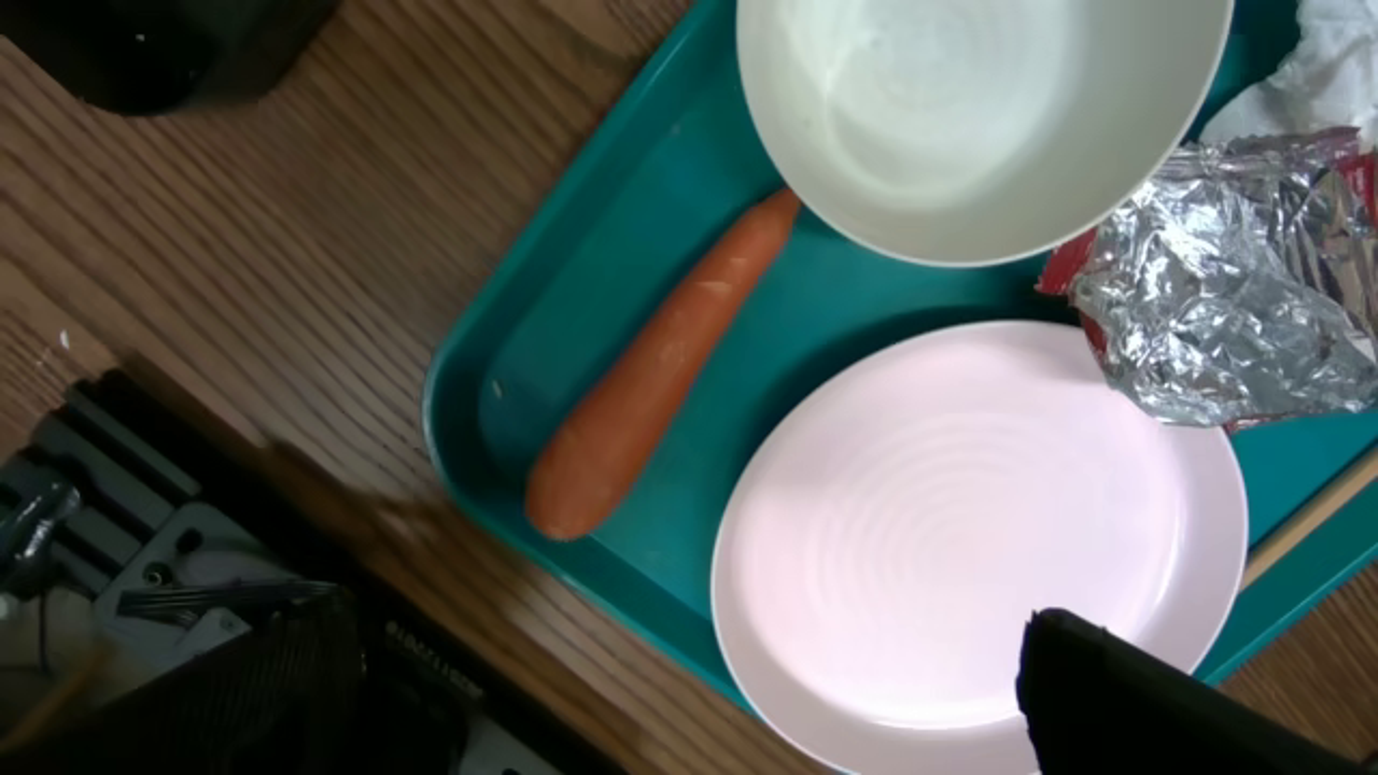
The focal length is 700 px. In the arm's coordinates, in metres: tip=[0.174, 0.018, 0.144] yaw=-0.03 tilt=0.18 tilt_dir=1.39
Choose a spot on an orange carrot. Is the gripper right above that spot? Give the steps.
Orange carrot: at (599, 448)
Where the gripper would land: (677, 383)
Gap right in the image ≈ -0.024 m
Gap up in the image ≈ -0.021 m
Image right, in the arm's axes = (cos(yaw), sin(yaw)) = (cos(-0.03), sin(-0.03)) = (1.000, -0.030)
Image up, in the arm's axes = (-sin(yaw), cos(yaw)) = (0.030, 1.000)
Move = gap right · image right + gap up · image up = -0.024 · (1.000, -0.030) + (-0.021) · (0.030, 1.000) = (-0.025, -0.020) m
New position = tip + move = (0.174, 0.018) + (-0.025, -0.020) = (0.149, -0.002) m
Length of the move = √((-0.025)² + (-0.020)²) = 0.032 m
Lined up (within 0.02 m)? 0.032 ≥ 0.02, so no
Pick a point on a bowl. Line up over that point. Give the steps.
Bowl: at (969, 119)
Where the gripper would land: (677, 383)
Gap right in the image ≈ 0.090 m
Gap up in the image ≈ 0.081 m
Image right, in the arm's axes = (cos(yaw), sin(yaw)) = (cos(-0.03), sin(-0.03)) = (1.000, -0.030)
Image up, in the arm's axes = (-sin(yaw), cos(yaw)) = (0.030, 1.000)
Move = gap right · image right + gap up · image up = 0.090 · (1.000, -0.030) + 0.081 · (0.030, 1.000) = (0.092, 0.078) m
New position = tip + move = (0.174, 0.018) + (0.092, 0.078) = (0.266, 0.096) m
Length of the move = √(0.092² + 0.078²) = 0.121 m
Lined up before the move (within 0.02 m)? 0.121 ≥ 0.02, so no
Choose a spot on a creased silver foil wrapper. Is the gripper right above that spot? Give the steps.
Creased silver foil wrapper: at (1228, 289)
Where the gripper would land: (677, 383)
Gap right in the image ≈ 0.151 m
Gap up in the image ≈ 0.035 m
Image right, in the arm's axes = (cos(yaw), sin(yaw)) = (cos(-0.03), sin(-0.03)) = (1.000, -0.030)
Image up, in the arm's axes = (-sin(yaw), cos(yaw)) = (0.030, 1.000)
Move = gap right · image right + gap up · image up = 0.151 · (1.000, -0.030) + 0.035 · (0.030, 1.000) = (0.152, 0.030) m
New position = tip + move = (0.174, 0.018) + (0.152, 0.030) = (0.326, 0.048) m
Length of the move = √(0.152² + 0.030²) = 0.155 m
Lined up (within 0.02 m)? 0.155 ≥ 0.02, so no
